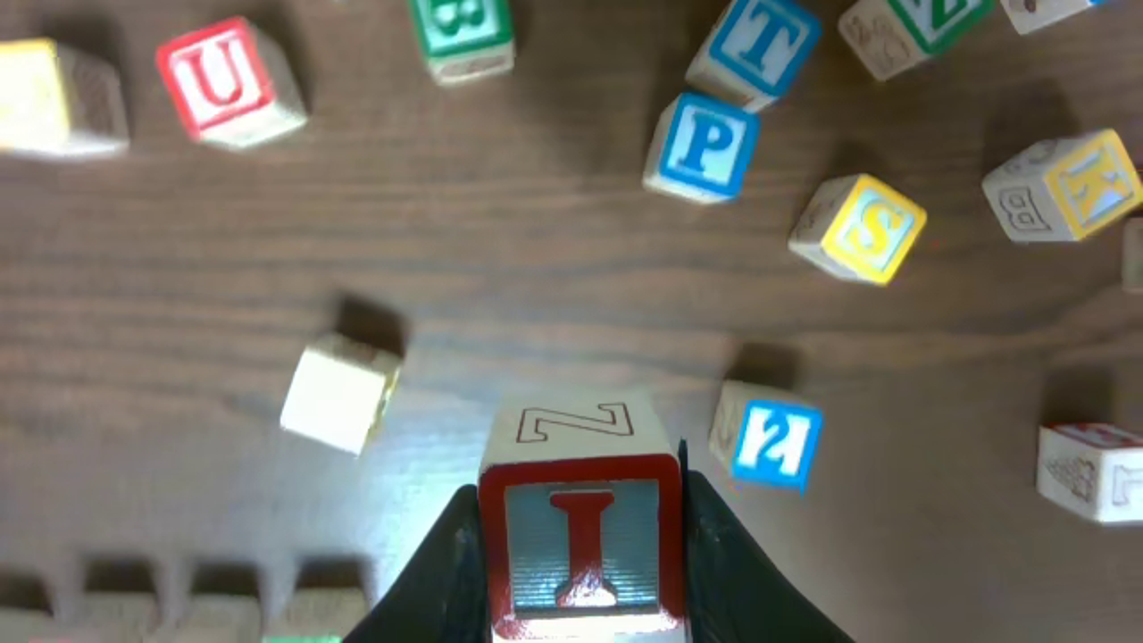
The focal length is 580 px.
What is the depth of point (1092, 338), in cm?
24.9
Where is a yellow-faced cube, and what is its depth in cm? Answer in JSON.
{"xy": [347, 372], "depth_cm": 20.2}
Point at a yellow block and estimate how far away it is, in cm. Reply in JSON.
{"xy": [879, 222], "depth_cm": 20.5}
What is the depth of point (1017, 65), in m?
0.231
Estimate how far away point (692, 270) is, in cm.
23.5
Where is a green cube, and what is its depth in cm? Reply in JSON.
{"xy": [461, 50], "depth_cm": 19.0}
